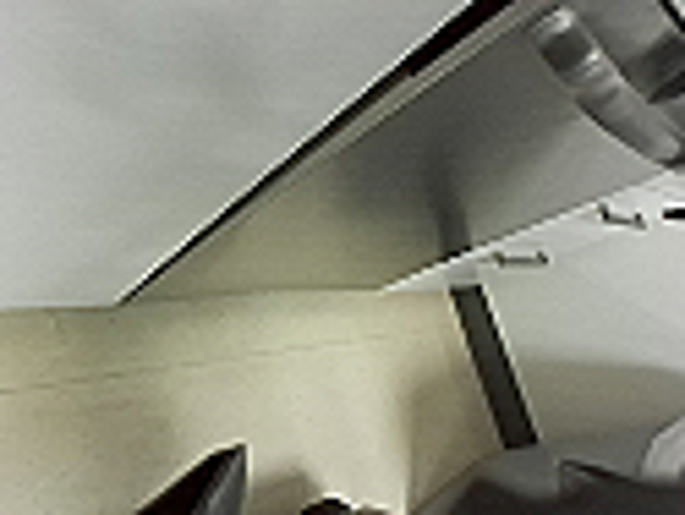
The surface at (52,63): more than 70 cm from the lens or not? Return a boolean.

False

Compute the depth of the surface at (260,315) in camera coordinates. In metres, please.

1.076 m

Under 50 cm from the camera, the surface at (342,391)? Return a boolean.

False

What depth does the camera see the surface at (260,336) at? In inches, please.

41.5 in

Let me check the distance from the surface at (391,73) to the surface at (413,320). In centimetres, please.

112.7 cm

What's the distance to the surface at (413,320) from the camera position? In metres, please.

1.450 m

